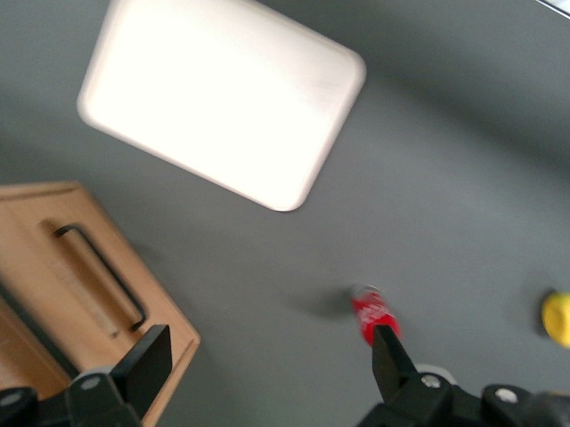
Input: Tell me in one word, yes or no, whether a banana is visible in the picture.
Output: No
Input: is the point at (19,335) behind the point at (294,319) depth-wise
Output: no
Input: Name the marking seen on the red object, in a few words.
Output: White lettering-like marks
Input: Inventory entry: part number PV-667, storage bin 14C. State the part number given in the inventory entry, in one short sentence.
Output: The part number is PV-667.
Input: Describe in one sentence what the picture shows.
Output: A grey surface holds a white rounded rectangular tray, a wooden piece with a black handle, a red can-like object and a yellow object, with black gripper parts at the bottom edge.
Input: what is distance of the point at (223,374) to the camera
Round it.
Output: It's 62 cm away.
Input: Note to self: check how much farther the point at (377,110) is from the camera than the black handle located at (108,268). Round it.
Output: It's 7 cm deeper.
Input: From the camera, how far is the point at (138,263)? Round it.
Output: I'd estimate 57 cm.
